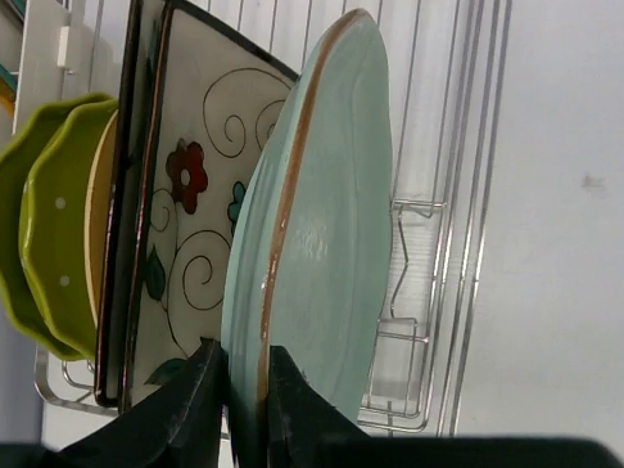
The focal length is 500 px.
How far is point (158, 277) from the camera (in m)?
0.26
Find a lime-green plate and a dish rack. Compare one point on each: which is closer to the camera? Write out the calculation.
Lime-green plate: pixel (52, 224), depth ≈ 31.3 cm
Dish rack: pixel (444, 27), depth ≈ 41.7 cm
Comparison: 31.3 < 41.7
Answer: lime-green plate
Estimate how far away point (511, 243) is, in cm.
40.6
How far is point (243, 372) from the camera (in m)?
0.12
